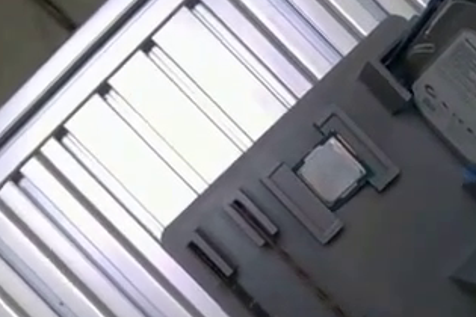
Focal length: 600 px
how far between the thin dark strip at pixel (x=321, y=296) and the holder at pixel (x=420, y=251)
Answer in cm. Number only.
6.8

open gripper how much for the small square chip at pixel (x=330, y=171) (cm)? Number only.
3.4

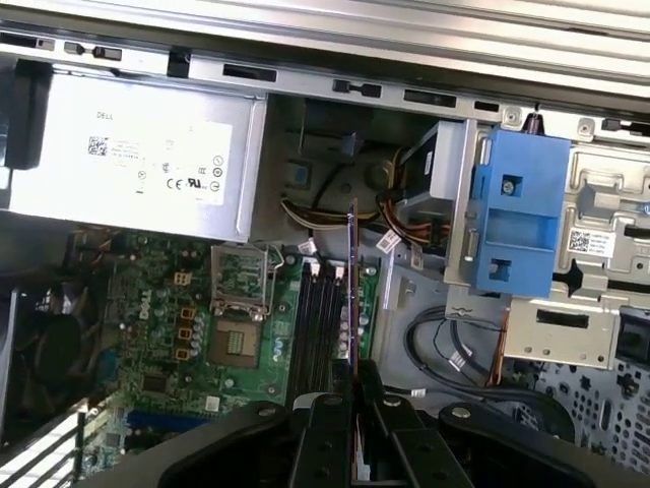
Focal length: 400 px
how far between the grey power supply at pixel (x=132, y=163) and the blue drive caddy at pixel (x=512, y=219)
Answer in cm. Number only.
20.2

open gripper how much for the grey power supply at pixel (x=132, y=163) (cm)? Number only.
7.5

